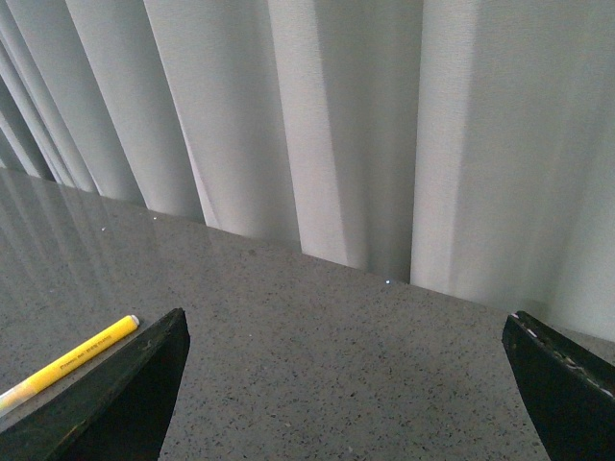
Based on the wrist camera, what up or down move of the end effector aligns it with the yellow marker in centimeters? Just the number. Use signs: + is up.
Answer:
-20
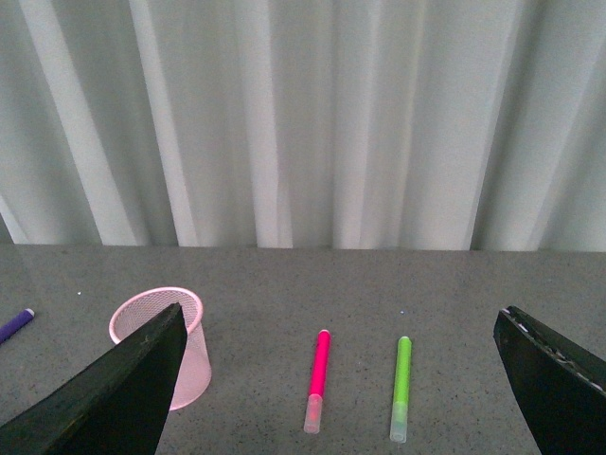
Based on the wrist camera, what up or down move of the end effector aligns it with the green marker in centimeters? Just the number. Positive means up.
Answer:
-27
